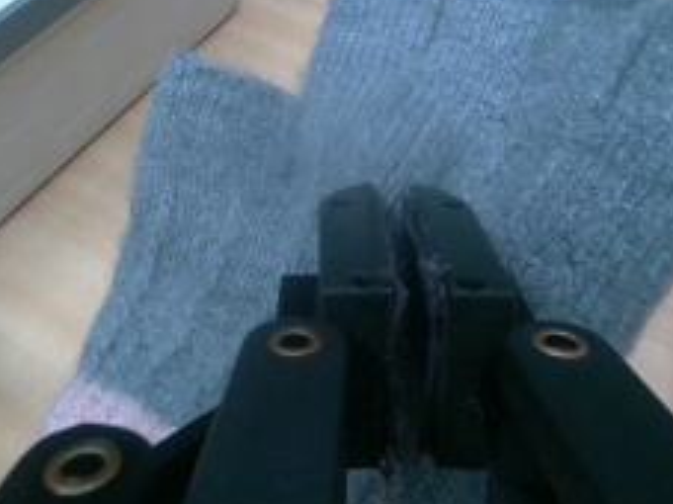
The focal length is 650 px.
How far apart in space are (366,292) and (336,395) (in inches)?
0.64

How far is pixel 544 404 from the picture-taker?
2.47 inches

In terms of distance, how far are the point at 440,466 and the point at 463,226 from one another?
0.032 meters

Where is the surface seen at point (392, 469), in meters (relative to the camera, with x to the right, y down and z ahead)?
(0.008, 0.029, 0.089)

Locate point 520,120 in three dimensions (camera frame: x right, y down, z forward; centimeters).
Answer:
(3.2, -2.3, 11.3)

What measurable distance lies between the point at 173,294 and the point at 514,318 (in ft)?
0.361

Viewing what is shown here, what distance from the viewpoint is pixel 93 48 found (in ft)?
0.876

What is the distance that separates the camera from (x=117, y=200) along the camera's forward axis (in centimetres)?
28.6

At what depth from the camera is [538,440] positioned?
0.064 metres

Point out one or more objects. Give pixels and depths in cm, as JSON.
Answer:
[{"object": "grey knitted glove", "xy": [529, 96], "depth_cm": 11.4}]

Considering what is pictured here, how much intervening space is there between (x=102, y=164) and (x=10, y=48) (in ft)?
0.257

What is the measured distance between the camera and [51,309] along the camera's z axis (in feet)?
0.849

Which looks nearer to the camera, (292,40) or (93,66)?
(93,66)

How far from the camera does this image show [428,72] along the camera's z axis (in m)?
0.127

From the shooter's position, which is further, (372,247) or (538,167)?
(538,167)

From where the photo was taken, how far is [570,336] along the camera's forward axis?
0.073 m

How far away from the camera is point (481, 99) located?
119 millimetres

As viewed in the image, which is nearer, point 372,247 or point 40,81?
point 372,247
